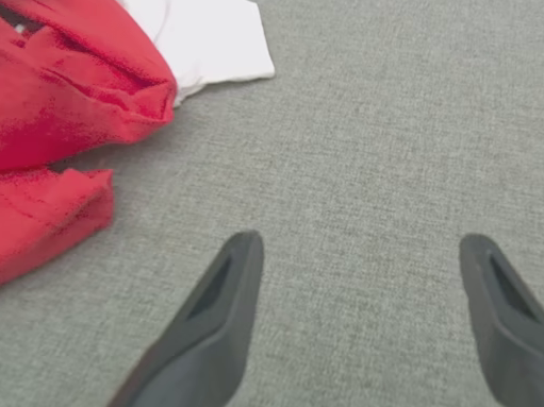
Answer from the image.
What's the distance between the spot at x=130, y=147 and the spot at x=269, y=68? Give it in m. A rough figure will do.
around 0.07 m

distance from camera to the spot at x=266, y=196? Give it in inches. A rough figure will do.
around 7 in

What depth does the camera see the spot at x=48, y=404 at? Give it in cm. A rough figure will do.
around 14 cm

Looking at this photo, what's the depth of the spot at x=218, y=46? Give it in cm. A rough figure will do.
around 25 cm

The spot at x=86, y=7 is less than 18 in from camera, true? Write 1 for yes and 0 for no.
1

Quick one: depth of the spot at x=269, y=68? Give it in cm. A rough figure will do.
around 24 cm

